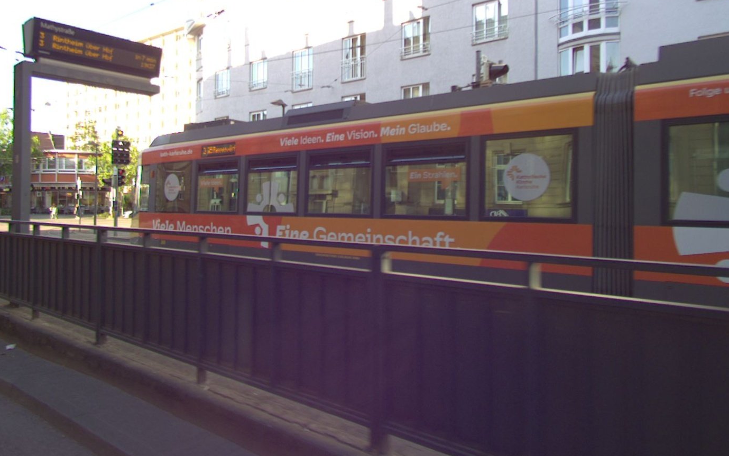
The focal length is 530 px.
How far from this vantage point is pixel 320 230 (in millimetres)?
9921

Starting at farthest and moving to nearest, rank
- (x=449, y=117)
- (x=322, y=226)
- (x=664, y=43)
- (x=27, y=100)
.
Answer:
(x=322, y=226) → (x=449, y=117) → (x=664, y=43) → (x=27, y=100)

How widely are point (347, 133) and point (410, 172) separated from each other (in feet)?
5.04

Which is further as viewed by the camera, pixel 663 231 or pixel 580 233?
pixel 580 233

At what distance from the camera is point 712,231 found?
252 inches

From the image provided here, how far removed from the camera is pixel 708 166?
644cm

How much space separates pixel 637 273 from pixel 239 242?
749 cm

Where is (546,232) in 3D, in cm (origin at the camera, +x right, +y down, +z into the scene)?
(248, 4, 751)

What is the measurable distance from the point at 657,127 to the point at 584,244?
1.64 meters

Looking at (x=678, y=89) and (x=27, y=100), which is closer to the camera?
(x=27, y=100)

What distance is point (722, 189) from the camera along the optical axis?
20.8ft

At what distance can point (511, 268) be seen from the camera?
25.6 ft

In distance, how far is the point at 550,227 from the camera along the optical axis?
7454mm

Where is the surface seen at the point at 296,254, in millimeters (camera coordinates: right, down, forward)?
(-1344, 499, 10288)

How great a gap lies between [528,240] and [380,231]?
8.11 feet

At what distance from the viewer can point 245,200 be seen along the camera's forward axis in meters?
11.2

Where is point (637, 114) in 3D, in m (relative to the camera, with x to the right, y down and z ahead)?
(3.43, -1.41, 6.91)

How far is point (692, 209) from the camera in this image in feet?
21.4

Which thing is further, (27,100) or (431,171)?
(431,171)

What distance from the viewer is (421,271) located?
28.3ft

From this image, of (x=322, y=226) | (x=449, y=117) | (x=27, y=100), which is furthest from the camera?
(x=322, y=226)

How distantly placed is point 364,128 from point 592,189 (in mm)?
3856

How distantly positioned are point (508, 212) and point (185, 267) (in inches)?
299
